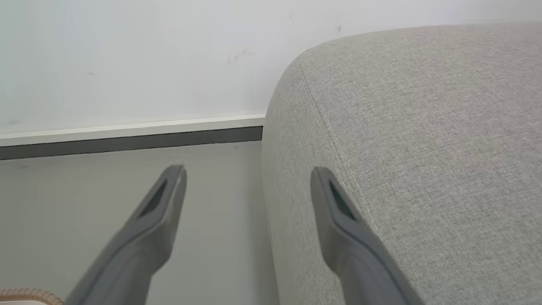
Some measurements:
Along the viewing direction, how far away is the seat near x=486, y=156? I need it in centimetres. If something is missing from the image, reply "missing". -> 19.5 cm
Check whether the distance from the camera to the dark baseboard near x=32, y=148 exceeds 28 cm. Reply YES or NO. If something is missing from the image, reply "missing". -> YES
Judging from the image, how far is point x=0, y=237 from point x=464, y=141? I need it in centimetres. -> 71.7 cm
